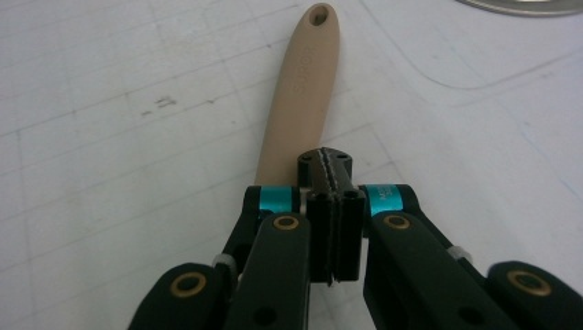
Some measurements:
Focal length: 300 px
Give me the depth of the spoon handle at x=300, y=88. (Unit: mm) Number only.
103
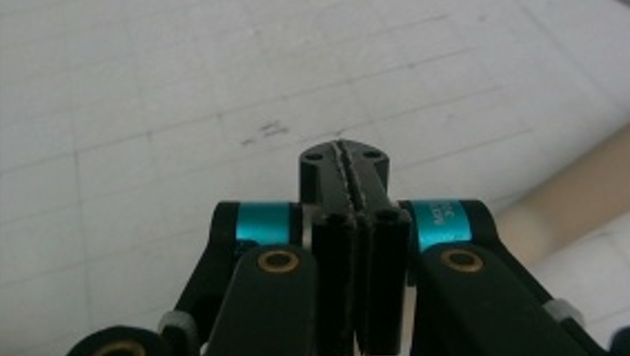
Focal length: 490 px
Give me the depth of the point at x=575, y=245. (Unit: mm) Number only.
138
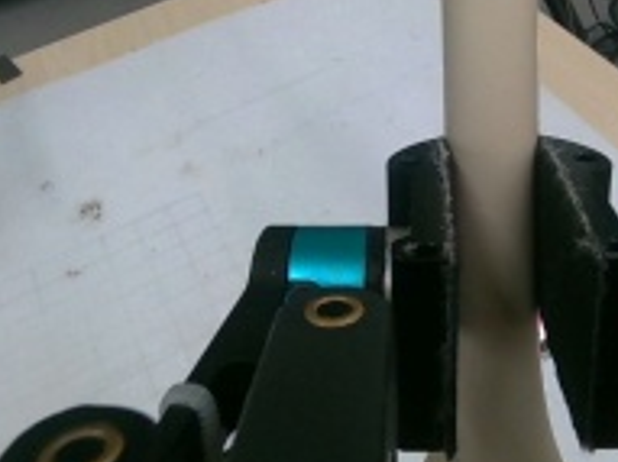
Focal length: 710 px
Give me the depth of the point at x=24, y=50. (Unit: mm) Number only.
1894
